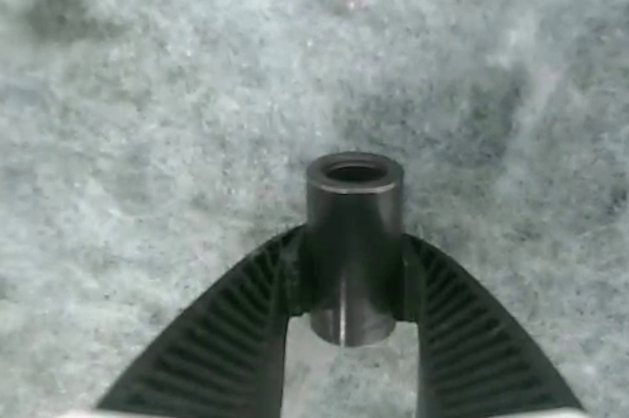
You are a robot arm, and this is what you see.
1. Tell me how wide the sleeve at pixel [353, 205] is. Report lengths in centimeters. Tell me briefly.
The width across the sleeve at pixel [353, 205] works out to 1.9 centimeters.
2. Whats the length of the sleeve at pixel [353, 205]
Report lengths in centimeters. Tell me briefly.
Taking its longest dimension, the sleeve at pixel [353, 205] measures about 3.9 centimeters.
